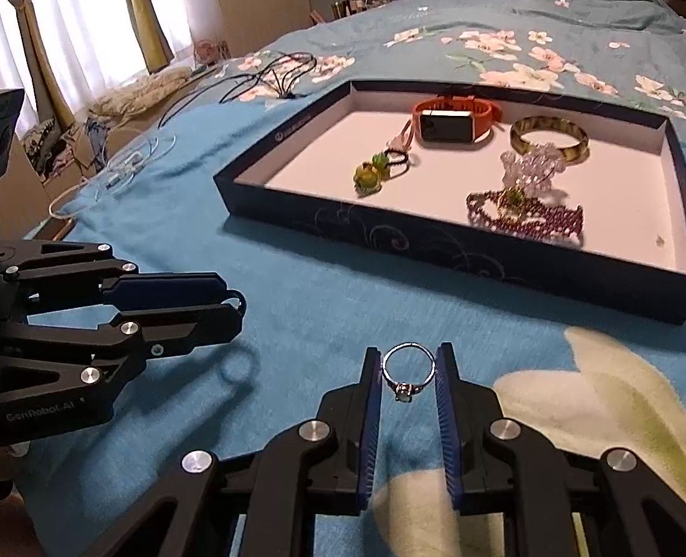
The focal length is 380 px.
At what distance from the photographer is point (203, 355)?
18.9cm

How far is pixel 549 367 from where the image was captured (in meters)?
0.14

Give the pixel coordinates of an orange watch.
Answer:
[454, 124]

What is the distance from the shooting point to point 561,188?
209 mm

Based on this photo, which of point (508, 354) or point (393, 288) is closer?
point (508, 354)

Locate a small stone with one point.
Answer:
(404,390)

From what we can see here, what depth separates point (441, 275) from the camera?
18.7 cm

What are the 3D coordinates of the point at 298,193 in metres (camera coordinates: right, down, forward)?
(-0.026, -0.047, 0.212)

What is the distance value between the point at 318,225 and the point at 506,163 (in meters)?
0.13

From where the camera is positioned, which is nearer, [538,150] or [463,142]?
[538,150]

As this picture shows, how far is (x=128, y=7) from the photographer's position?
1.73 meters

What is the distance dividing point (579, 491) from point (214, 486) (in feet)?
0.24

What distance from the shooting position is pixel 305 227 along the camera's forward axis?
233 mm

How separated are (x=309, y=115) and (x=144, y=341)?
25.6 centimetres

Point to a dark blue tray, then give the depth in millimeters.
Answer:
(466, 258), 175 millimeters

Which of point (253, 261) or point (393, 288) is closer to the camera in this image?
point (393, 288)

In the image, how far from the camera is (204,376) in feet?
0.59

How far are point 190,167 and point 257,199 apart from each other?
16.2 centimetres

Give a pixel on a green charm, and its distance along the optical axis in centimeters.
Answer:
(370, 174), 25.0 centimeters

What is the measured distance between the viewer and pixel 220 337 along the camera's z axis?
15.9 centimetres

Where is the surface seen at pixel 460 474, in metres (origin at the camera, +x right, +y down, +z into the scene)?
(0.023, 0.041, 0.069)

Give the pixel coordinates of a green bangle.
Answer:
(551,136)

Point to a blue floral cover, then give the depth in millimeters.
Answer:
(622,395), 117 millimeters
